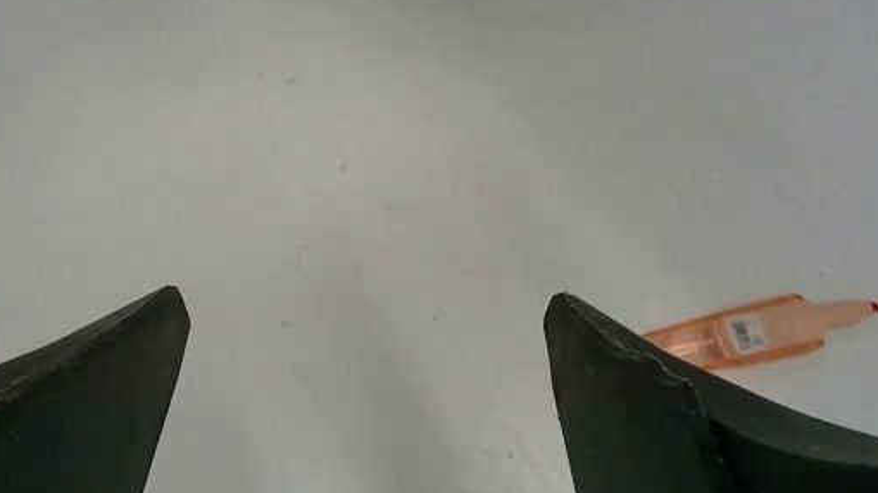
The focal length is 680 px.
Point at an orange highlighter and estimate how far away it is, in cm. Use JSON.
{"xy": [789, 326], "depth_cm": 29.9}
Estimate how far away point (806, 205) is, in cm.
33.6
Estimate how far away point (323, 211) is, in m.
0.353
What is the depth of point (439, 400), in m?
0.309
